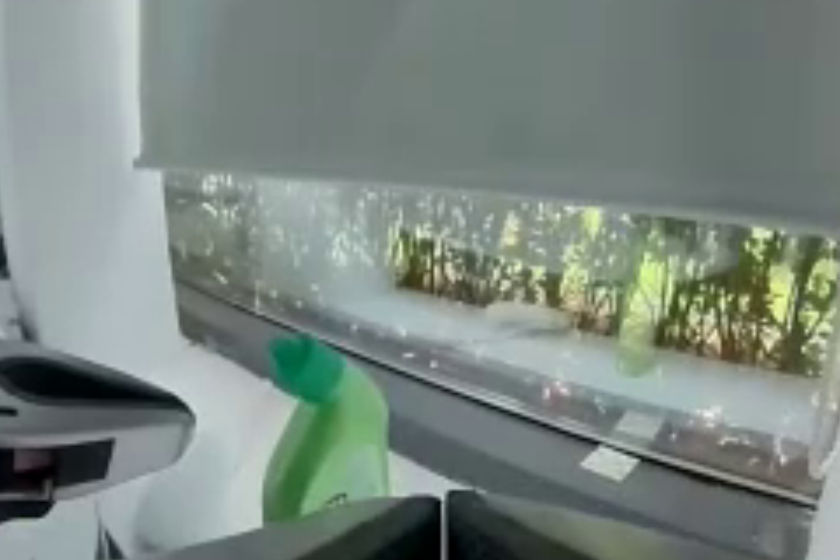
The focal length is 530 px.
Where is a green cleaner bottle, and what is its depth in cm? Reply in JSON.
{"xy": [334, 453], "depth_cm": 28.5}
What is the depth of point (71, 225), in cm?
66.8
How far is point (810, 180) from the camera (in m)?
0.204
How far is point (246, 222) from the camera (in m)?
1.031
